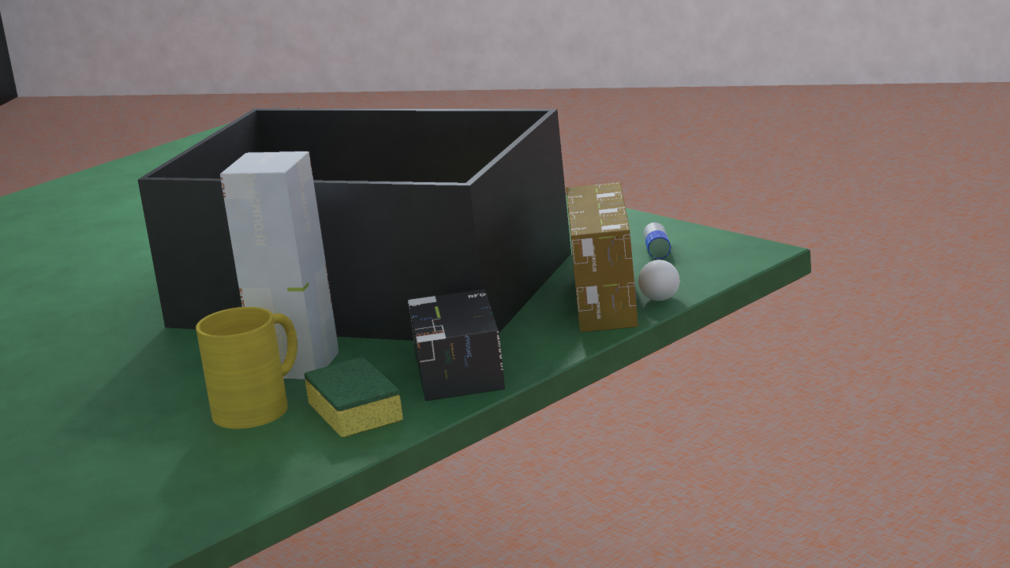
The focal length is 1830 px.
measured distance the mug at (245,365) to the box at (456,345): 0.20m
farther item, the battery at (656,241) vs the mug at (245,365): The battery
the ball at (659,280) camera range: 1.88m
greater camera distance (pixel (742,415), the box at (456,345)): Pixel (742,415)
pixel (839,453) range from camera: 3.10m
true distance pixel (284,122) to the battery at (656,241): 0.46m
